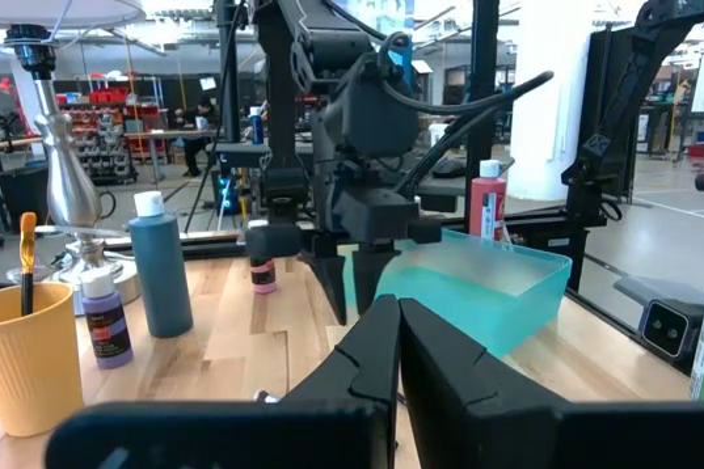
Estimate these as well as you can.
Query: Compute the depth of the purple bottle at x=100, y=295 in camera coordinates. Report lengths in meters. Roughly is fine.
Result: 0.42
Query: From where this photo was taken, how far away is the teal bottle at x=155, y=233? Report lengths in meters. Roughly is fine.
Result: 0.46
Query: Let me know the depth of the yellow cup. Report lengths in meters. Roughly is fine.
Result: 0.32
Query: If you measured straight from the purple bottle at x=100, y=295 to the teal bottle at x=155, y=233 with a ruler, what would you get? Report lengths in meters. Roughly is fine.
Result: 0.08
